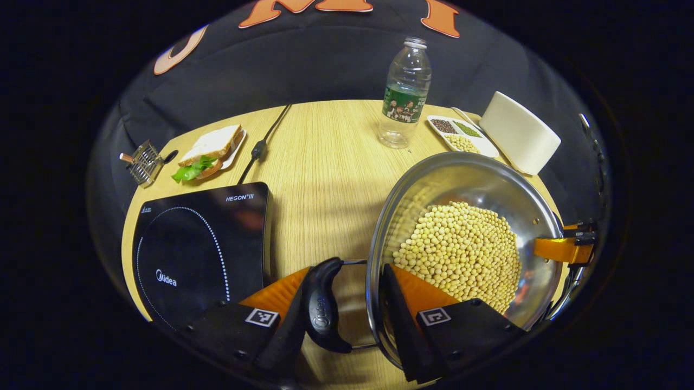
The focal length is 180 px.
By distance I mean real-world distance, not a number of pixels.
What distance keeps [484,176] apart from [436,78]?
491 mm

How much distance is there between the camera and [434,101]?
1.536 ft

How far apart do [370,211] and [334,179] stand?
0.065 meters

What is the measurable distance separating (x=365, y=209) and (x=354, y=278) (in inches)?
3.36

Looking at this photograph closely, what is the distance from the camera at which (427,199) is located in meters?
0.176

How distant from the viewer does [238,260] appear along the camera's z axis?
108 millimetres

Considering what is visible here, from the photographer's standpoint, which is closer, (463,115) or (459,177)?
(459,177)

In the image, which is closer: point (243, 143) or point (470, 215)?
point (470, 215)

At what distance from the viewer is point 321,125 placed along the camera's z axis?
29.6 centimetres

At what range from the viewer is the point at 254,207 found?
13.9 cm

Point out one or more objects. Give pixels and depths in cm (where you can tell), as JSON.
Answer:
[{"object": "sandwich", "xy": [209, 151], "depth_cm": 19.1}, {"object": "water bottle", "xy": [405, 92]}, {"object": "steel pot", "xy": [466, 179], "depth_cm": 17.1}, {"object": "small metal rack", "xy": [143, 162]}, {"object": "black induction cooktop", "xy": [200, 244]}]

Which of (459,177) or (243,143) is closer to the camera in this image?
(459,177)

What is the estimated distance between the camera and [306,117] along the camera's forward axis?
0.320 metres

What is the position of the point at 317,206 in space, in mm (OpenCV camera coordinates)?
(-32, 12, 191)

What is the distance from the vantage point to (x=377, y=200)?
19.9 cm

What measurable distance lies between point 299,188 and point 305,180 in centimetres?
1.6

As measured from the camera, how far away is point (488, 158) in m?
0.150

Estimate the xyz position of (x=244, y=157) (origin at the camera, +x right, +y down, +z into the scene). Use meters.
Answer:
(-0.168, -0.073, 0.241)
